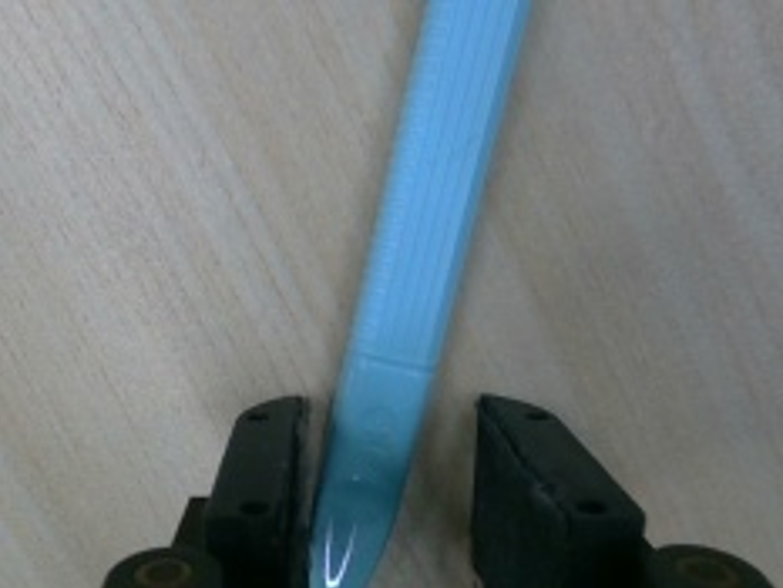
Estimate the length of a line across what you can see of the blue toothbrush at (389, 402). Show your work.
Actual size ≈ 1.2 cm
Edge pixels: (339, 391), (424, 411)
Size in pixels = √((424 − 339)² + (411 − 391)²) = 87 px
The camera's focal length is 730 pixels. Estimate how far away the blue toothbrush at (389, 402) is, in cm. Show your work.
Distance from the camera = focal length × actual size ÷ size in pixels = 730 × 1.2 ÷ 87 = 10.1 cm
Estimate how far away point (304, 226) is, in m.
0.103
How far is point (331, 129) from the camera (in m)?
0.099
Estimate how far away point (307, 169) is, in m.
0.101
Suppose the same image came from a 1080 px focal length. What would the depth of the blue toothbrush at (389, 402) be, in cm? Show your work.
Distance from the camera = focal length × actual size ÷ size in pixels = 1080 × 1.2 ÷ 87 = 14.9 cm
